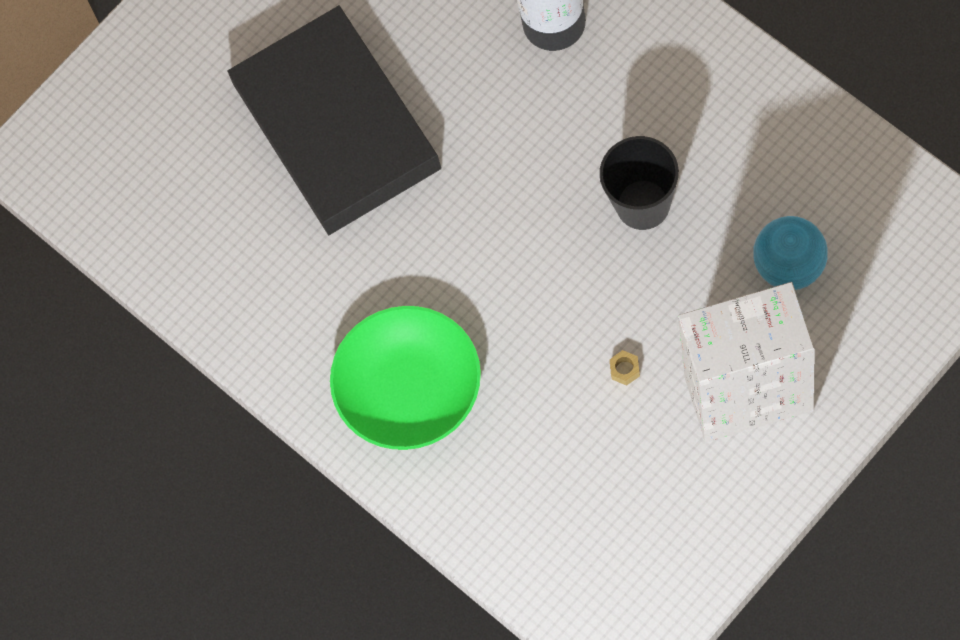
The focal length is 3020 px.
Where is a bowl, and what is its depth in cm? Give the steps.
Location: (405, 378)
Edges: (330, 378), (479, 378)
Span in pixels = 479 − 330 = 149 px
Physical span ≈ 13.5 cm
Distance = focal length × physical span / span in pixels = 3020 × 13.5 / 149 = 273.6 cm
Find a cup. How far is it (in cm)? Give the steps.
Location: (640, 180)
Edges: (620, 141), (665, 218)
Span in pixels = √((665 − 620)² + (218 − 141)²) = 89 px
Physical span ≈ 8.1 cm
Distance = focal length × physical span / span in pixels = 3020 × 8.1 / 89 = 274.9 cm
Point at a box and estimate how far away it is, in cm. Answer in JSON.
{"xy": [748, 361], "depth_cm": 253.5}
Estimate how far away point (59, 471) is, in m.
3.652
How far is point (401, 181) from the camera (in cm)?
278.1
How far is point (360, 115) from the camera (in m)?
2.797
